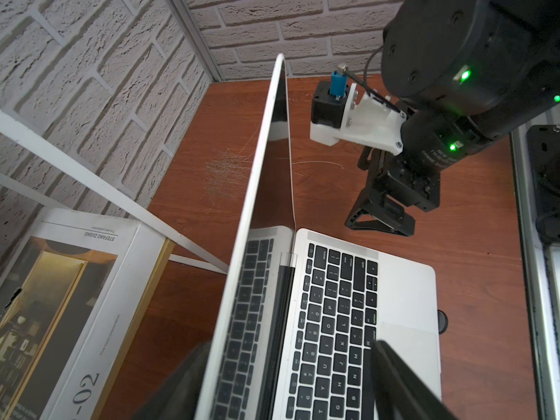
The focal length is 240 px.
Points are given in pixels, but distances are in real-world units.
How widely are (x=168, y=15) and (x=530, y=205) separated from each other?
31.37 inches

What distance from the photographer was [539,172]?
0.346 metres

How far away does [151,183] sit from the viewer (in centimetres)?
58.6

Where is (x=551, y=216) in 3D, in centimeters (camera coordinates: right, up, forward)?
(38.9, -0.8, 31.2)

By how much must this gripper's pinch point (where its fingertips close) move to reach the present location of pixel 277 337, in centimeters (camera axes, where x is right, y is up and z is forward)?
(-0.8, -7.8, 15.9)

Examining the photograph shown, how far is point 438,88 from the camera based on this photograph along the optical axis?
13.2 centimetres

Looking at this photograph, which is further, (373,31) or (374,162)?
(373,31)

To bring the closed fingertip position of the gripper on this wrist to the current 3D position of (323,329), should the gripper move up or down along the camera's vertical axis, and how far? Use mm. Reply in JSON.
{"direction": "down", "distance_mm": 78}

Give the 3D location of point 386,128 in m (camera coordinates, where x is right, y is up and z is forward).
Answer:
(0.102, 0.072, 0.219)

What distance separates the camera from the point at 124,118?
0.515 meters

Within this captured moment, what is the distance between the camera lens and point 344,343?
268mm

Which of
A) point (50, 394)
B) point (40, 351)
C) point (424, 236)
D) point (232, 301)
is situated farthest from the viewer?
point (424, 236)

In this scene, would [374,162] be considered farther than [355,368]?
No

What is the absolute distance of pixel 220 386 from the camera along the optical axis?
0.066 meters

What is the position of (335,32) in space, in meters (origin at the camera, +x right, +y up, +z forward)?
(0.129, 0.377, 0.537)

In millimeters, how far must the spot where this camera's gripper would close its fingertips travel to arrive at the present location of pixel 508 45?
172

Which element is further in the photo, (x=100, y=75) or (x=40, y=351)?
(x=100, y=75)

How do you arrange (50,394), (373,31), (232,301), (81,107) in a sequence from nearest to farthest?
(232,301), (50,394), (81,107), (373,31)

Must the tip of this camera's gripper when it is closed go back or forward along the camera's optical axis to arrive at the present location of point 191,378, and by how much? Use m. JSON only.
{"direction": "back", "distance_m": 0.022}

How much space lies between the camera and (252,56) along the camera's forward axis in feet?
2.136

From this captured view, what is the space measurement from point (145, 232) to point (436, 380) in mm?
382

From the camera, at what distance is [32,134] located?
0.170m

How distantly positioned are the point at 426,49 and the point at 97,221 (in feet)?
1.153

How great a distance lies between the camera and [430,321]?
0.992 ft

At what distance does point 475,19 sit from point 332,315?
265 millimetres

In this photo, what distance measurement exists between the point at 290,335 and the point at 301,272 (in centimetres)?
6.5

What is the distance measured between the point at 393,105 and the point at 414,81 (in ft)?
0.285
